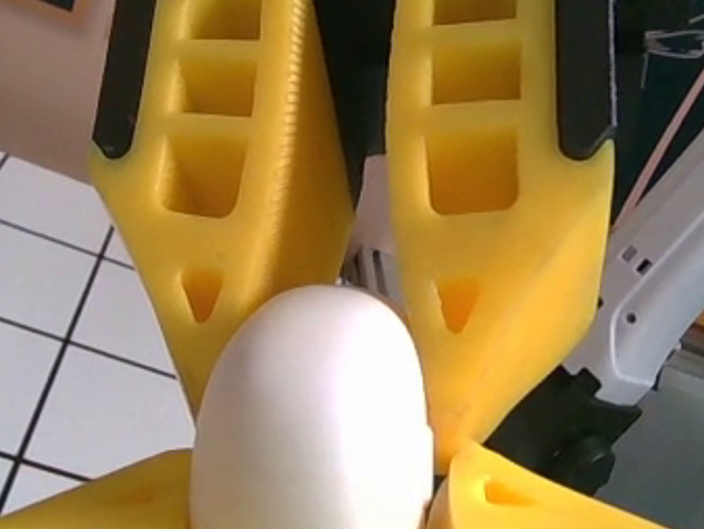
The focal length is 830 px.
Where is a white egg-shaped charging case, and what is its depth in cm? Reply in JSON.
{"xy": [311, 421], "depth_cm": 6.8}
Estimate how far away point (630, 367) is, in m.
0.42
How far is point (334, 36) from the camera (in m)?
0.14
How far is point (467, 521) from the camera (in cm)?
7.2
